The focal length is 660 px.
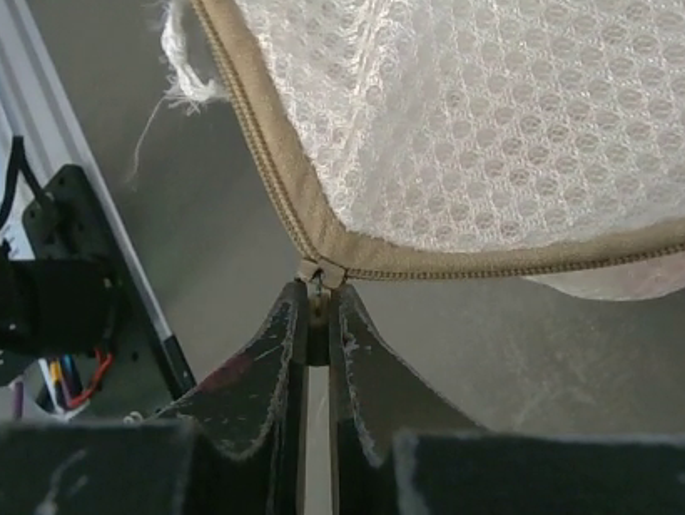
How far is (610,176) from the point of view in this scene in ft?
0.418

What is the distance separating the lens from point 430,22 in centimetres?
12.6

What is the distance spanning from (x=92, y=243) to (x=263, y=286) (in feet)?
0.460

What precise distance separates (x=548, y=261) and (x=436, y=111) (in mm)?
37

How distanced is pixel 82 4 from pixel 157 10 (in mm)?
83

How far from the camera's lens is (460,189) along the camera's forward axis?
0.424 feet

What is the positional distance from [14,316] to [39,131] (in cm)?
19.7

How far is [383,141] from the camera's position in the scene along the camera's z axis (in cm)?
12.6

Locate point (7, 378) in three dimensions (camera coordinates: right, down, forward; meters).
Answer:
(-0.194, 0.070, 0.381)

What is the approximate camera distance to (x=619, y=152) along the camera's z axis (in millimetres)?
127

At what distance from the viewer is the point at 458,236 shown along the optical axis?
0.426 ft

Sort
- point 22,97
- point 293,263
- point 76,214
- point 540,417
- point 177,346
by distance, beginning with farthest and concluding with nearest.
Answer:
1. point 22,97
2. point 76,214
3. point 177,346
4. point 293,263
5. point 540,417

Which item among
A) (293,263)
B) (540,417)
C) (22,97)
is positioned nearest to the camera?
(540,417)

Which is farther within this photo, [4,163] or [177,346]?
[4,163]

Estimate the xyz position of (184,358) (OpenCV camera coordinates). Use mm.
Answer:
(-99, 63, 414)

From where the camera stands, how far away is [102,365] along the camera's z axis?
433mm

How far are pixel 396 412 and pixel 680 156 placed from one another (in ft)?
0.278

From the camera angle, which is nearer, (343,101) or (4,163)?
(343,101)

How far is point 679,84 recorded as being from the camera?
125 millimetres

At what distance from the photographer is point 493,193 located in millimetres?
129

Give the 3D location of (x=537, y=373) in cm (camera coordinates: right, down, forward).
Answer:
(8.8, 5.2, 29.9)

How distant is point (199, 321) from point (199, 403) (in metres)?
0.333

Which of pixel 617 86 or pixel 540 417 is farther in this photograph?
pixel 540 417
